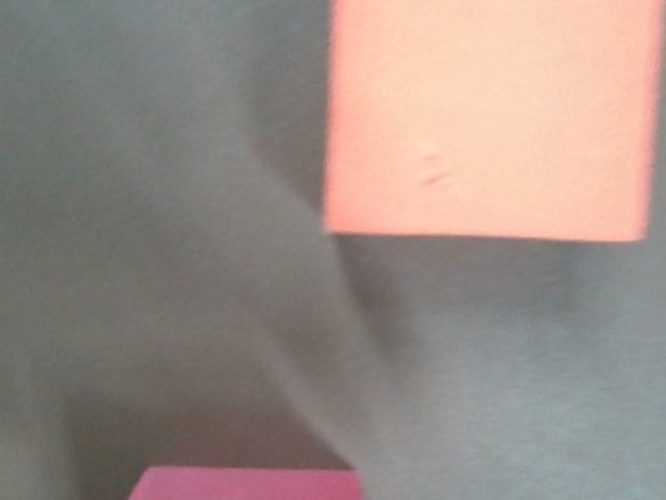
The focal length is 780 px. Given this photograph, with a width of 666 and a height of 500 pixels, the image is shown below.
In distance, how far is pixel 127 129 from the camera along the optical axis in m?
0.21

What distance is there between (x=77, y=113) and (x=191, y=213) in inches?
1.57

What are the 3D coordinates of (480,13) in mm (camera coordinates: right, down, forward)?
(27, -44, 149)

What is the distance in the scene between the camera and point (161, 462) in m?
0.21

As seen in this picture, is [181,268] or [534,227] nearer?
[534,227]

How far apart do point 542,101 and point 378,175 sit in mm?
34

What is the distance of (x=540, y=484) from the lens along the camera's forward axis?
8.47 inches

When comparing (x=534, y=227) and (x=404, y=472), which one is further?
(x=404, y=472)

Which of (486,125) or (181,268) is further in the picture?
(181,268)

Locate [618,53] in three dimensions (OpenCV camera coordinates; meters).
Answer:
(0.053, -0.037, 0.150)

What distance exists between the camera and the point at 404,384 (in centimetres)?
21.3

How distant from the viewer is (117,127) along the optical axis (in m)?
0.21

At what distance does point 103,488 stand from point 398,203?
0.410 feet

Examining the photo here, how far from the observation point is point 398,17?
14.9 centimetres

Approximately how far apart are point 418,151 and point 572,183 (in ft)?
0.10

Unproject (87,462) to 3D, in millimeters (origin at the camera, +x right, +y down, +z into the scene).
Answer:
(-69, 60, 213)

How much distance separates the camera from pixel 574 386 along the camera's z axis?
214 millimetres

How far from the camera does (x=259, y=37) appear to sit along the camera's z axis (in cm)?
20.7

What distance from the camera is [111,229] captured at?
0.21 m

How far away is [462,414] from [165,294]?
88 mm

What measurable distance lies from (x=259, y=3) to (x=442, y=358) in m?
0.11
